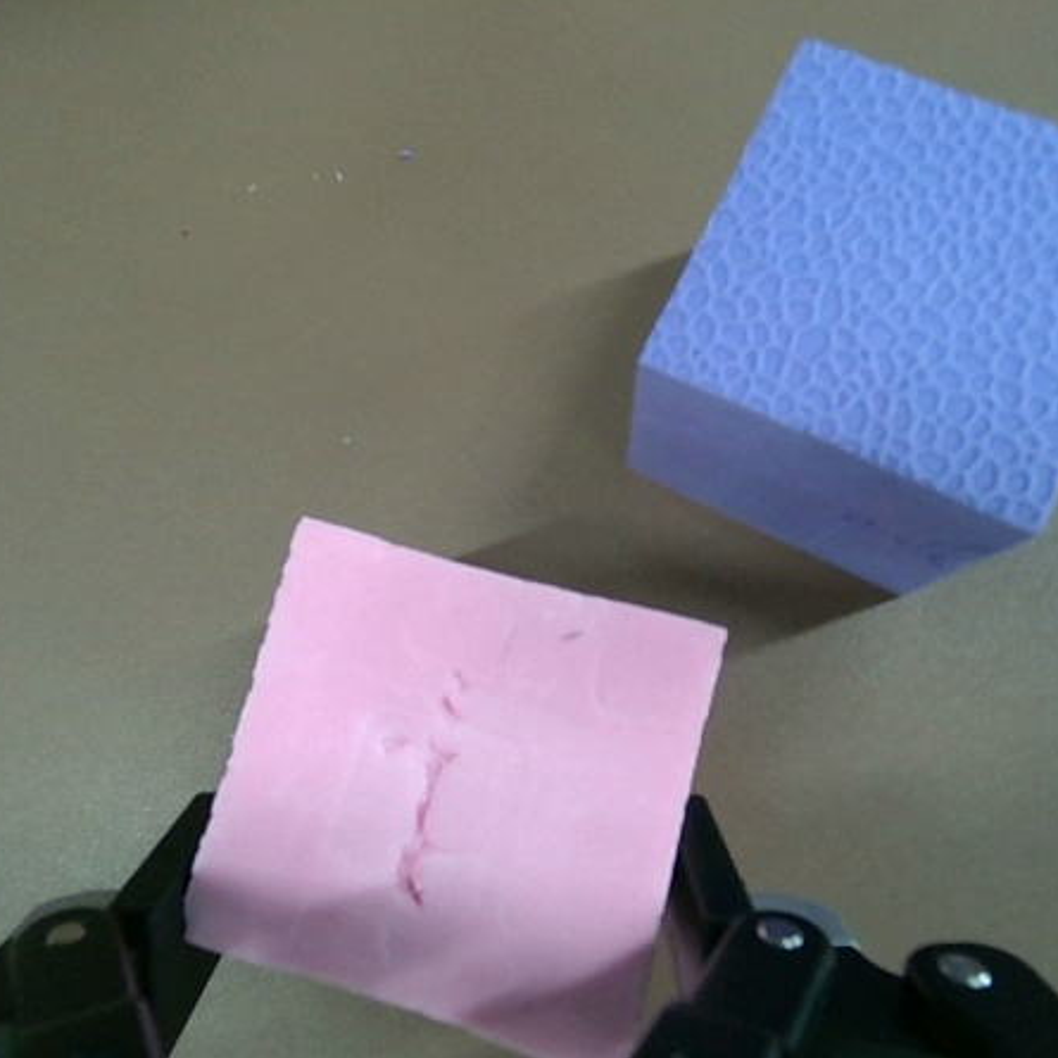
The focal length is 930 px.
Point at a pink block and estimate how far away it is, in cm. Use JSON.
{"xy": [443, 833], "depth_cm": 12.2}
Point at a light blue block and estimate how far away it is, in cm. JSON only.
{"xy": [888, 338], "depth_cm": 12.9}
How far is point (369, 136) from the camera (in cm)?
21.5
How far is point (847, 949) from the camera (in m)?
0.110
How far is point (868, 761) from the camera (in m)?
0.174
